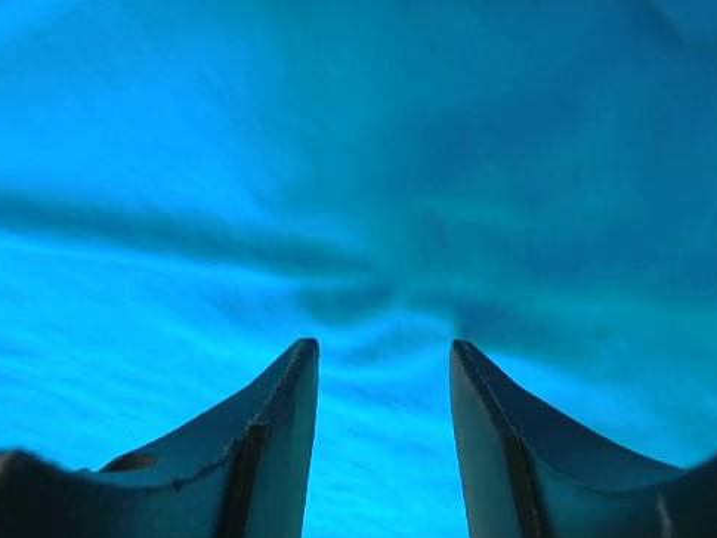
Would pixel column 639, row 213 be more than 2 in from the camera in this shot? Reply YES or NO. YES
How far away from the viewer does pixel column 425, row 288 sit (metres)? The depth of pixel column 425, row 288 is 0.146 m.
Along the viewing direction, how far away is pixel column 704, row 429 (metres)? In camera coordinates, pixel column 704, row 429 has a depth of 0.144 m.
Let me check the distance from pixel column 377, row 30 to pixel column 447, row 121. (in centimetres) Between pixel column 377, row 30 and pixel column 447, row 121, the distance is 2.2 cm.
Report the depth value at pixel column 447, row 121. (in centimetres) The distance from the camera to pixel column 447, row 121 is 11.6 cm.
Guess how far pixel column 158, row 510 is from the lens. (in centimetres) Relative to the camera, pixel column 158, row 510 sits at a depth of 4.9 cm.
